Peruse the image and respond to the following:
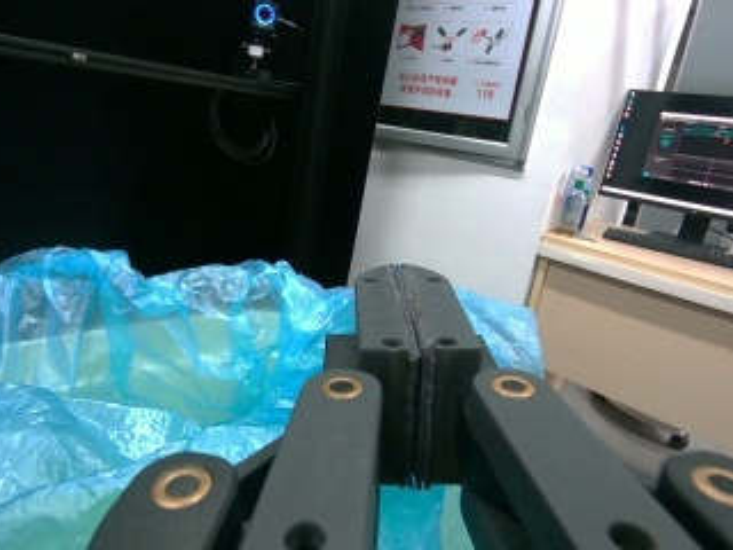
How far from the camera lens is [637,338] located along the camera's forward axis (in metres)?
1.373

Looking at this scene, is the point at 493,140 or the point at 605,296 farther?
the point at 493,140

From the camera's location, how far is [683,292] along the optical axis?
49.78 inches

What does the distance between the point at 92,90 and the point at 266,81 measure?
49.9cm

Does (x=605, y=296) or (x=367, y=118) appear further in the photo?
(x=367, y=118)

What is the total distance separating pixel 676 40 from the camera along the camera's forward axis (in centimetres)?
188.8

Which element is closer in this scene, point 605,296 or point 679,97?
point 605,296

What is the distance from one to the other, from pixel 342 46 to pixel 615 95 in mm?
876

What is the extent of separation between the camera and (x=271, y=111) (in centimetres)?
160.3

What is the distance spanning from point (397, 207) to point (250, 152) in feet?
1.803

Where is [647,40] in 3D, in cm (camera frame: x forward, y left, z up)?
(165.8, -93.0, 77.9)

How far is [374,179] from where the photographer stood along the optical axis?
185.2 centimetres

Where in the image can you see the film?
(44, 379)

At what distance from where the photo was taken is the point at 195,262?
158.9cm

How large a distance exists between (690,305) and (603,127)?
64.0cm

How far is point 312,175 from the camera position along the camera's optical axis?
1.626 meters

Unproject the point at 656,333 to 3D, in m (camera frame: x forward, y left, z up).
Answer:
(1.339, -0.773, -0.156)

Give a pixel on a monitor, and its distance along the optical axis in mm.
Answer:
(708,143), 1521 mm

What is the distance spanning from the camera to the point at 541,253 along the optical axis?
4.891ft
